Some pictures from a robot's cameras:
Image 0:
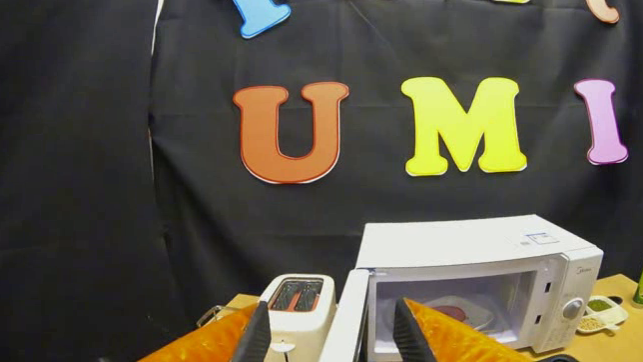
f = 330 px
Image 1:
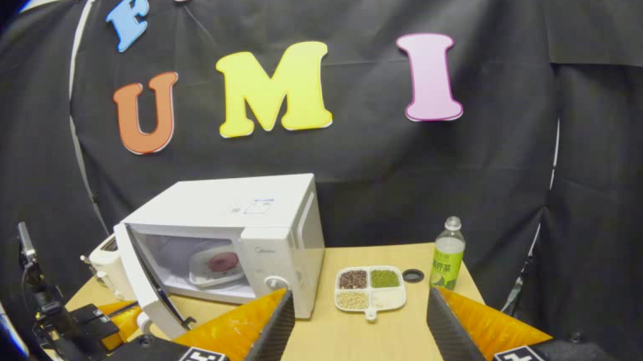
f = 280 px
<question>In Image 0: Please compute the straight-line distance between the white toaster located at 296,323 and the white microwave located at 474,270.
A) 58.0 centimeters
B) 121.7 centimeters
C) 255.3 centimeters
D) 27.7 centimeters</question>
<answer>D) 27.7 centimeters</answer>
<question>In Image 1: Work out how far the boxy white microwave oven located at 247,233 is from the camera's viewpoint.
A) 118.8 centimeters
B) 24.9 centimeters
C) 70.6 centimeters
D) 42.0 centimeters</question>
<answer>D) 42.0 centimeters</answer>
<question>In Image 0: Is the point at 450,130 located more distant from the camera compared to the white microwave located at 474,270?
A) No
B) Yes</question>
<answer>B) Yes</answer>
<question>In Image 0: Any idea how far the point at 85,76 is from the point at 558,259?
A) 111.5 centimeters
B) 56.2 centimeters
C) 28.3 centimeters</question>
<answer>A) 111.5 centimeters</answer>
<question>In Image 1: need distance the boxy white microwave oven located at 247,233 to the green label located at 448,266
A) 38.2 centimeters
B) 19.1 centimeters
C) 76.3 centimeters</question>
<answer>A) 38.2 centimeters</answer>
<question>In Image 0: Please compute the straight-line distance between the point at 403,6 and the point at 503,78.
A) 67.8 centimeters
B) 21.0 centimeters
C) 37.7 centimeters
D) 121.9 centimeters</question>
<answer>C) 37.7 centimeters</answer>
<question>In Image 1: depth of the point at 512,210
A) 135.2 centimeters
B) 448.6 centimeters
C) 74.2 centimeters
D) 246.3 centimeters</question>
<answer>C) 74.2 centimeters</answer>
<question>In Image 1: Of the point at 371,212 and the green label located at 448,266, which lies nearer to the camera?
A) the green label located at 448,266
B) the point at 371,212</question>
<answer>A) the green label located at 448,266</answer>
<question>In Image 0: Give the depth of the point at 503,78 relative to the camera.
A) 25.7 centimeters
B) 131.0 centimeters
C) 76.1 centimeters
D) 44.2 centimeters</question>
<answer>C) 76.1 centimeters</answer>
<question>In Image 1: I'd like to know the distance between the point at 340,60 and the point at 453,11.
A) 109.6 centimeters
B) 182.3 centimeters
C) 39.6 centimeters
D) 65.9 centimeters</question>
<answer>C) 39.6 centimeters</answer>
